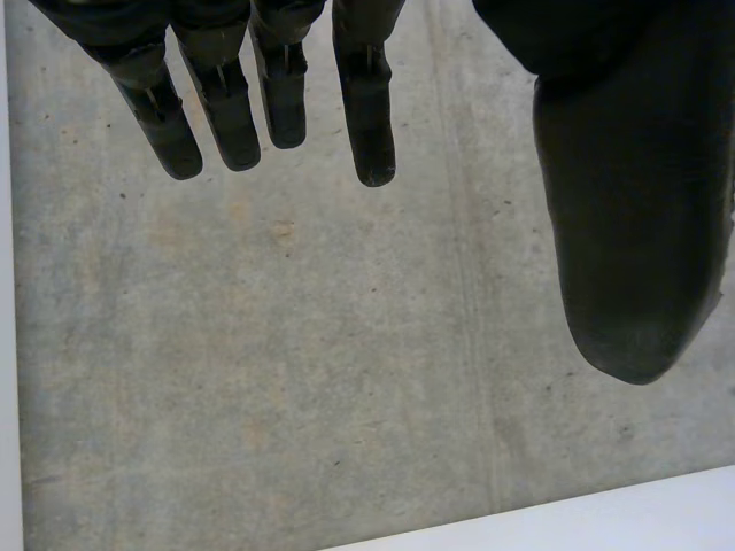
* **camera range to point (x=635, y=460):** 65.3 cm
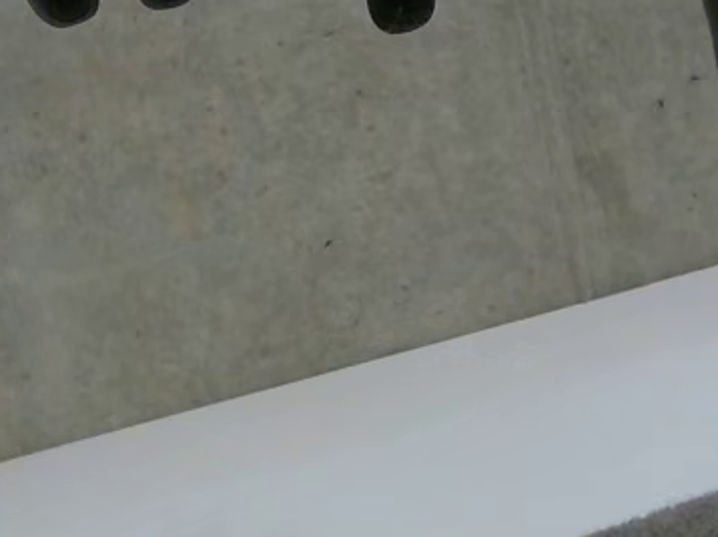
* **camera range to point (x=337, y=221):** 62.6 cm
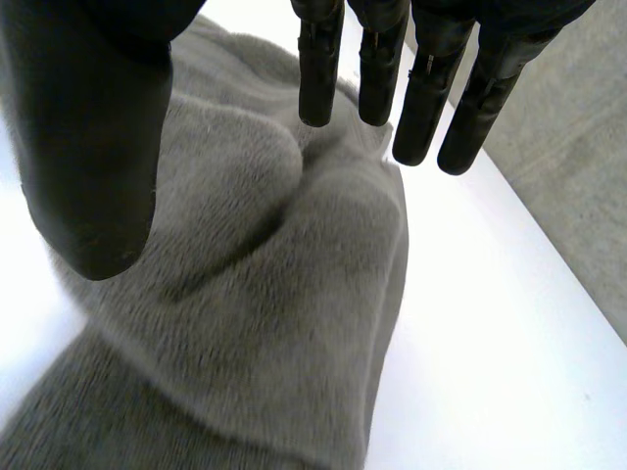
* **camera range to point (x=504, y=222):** 54.9 cm
